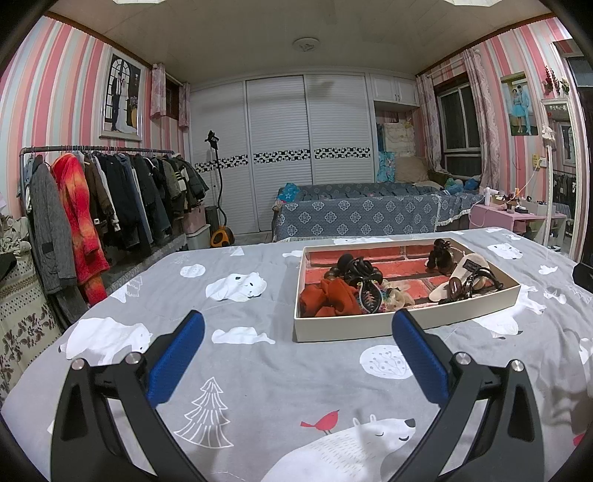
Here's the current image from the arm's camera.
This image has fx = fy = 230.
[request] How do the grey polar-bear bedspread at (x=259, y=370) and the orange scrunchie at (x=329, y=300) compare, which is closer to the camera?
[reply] The grey polar-bear bedspread is nearer.
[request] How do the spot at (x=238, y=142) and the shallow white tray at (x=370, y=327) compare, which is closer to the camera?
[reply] The shallow white tray at (x=370, y=327) is nearer.
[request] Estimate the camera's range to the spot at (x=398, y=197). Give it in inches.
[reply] Roughly 62 in.
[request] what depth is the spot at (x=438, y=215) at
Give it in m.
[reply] Its depth is about 1.57 m.
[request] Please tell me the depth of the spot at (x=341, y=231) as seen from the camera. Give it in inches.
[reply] Close to 62 in.
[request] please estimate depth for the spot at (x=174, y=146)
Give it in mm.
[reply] Roughly 2807 mm from the viewpoint.
